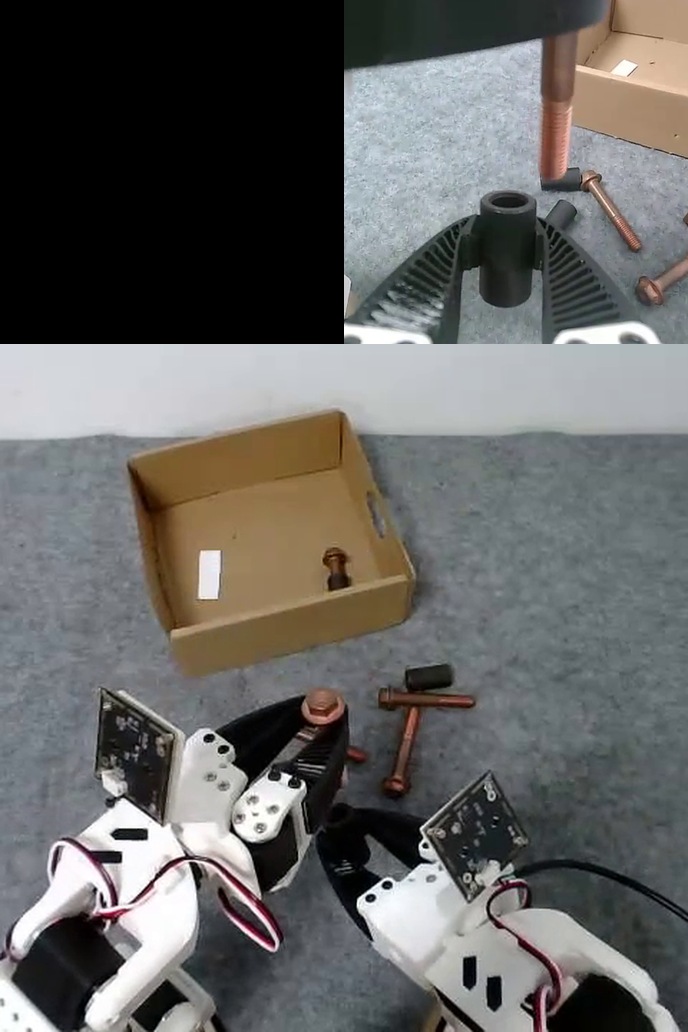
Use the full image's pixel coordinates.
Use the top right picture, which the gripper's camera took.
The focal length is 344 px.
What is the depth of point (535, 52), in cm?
43.2
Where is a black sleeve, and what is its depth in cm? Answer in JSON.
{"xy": [505, 248], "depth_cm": 11.2}
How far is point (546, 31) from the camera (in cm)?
6.6
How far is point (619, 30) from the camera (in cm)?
44.1
